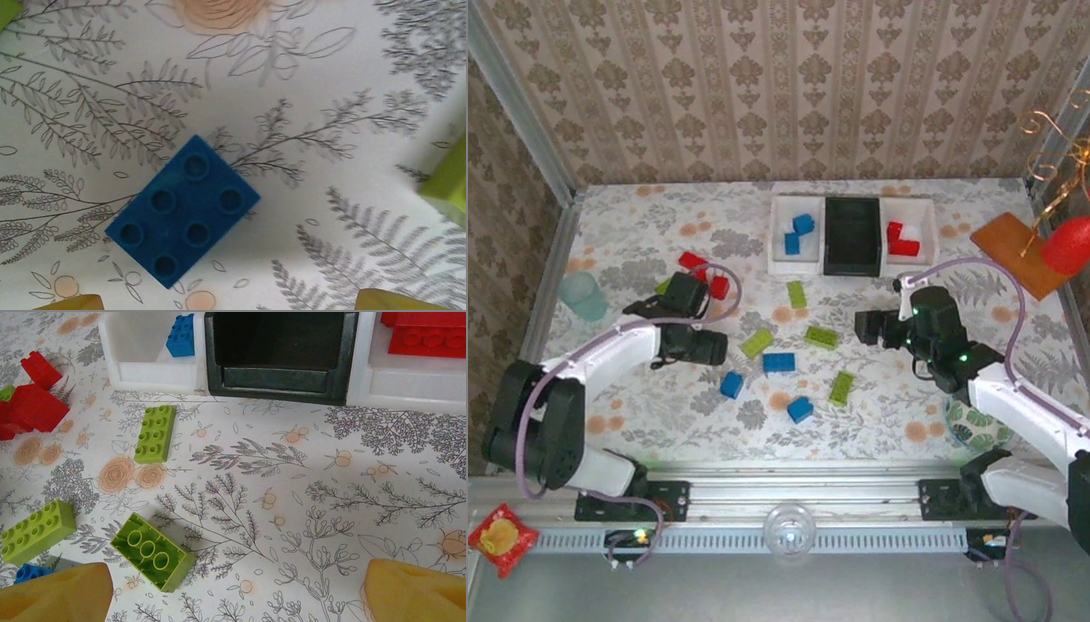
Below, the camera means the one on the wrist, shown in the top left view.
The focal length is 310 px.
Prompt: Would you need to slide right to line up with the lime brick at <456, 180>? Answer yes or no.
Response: Yes

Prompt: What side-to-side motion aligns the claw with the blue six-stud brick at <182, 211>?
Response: 1.6 cm to the left

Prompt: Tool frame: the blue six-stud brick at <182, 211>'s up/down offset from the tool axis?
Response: 2.1 cm up

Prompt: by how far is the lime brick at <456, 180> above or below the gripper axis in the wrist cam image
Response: 2.8 cm up

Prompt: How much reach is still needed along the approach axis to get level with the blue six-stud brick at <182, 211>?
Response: 2.2 cm

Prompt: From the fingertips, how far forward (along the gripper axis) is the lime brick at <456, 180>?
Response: 3.3 cm

